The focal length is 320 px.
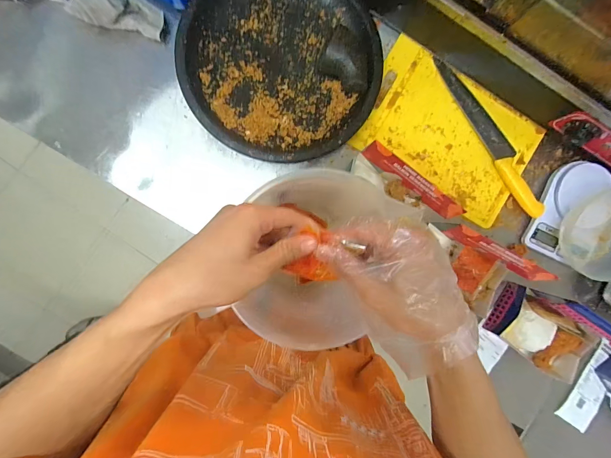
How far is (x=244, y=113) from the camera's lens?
56.4 cm

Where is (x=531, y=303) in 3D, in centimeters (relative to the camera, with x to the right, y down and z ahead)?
(42.2, 13.8, 58.7)

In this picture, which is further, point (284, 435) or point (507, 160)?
point (507, 160)

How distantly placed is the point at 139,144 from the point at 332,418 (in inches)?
21.61

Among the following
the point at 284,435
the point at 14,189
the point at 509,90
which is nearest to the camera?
the point at 284,435

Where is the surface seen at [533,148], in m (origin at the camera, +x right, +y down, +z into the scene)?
(0.453, -0.161, 0.621)

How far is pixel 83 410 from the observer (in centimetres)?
22.9

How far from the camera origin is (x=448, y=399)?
27.3 cm

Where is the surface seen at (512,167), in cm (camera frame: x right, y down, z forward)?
(40.1, -11.9, 60.5)

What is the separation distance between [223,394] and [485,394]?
0.217m

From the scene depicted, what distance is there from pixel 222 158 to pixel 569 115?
0.625 m

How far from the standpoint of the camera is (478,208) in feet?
2.027

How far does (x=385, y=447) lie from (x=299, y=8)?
2.170 ft

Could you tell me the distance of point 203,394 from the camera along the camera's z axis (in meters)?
0.257

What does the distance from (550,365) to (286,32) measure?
818 millimetres

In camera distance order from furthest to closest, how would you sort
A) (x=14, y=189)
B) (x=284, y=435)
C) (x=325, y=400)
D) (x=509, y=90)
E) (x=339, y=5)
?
(x=14, y=189)
(x=509, y=90)
(x=339, y=5)
(x=325, y=400)
(x=284, y=435)

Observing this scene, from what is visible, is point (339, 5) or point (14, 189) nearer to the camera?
point (339, 5)

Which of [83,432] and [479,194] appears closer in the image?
[83,432]

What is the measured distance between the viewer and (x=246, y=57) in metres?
0.570

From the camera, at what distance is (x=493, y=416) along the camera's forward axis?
0.266 metres

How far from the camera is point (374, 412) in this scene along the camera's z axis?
1.039 ft

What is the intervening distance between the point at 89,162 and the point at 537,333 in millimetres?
883

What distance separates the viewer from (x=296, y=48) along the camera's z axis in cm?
57.7
